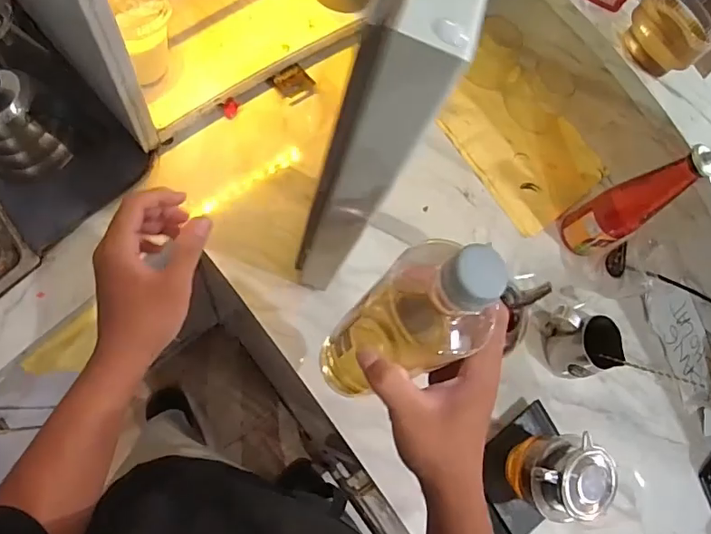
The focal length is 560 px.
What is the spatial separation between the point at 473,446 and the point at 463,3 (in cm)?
26.9

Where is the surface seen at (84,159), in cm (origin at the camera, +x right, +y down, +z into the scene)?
(-33.2, -15.1, 64.4)

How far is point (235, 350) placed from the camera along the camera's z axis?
136.8cm

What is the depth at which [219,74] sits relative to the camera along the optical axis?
0.680 meters

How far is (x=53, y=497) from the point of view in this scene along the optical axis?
335 mm

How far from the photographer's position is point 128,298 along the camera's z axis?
39.1 cm

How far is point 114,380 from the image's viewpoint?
1.248 ft

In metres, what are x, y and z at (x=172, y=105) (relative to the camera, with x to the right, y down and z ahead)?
(-0.214, -0.209, 0.654)

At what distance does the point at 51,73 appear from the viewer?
618 mm

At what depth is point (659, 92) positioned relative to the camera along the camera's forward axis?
546 mm

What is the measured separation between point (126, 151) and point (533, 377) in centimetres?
58.9

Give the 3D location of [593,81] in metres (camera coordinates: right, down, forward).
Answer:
(0.350, -0.274, 0.717)

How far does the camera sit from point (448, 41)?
0.219 m

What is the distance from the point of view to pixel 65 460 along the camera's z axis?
1.146 feet
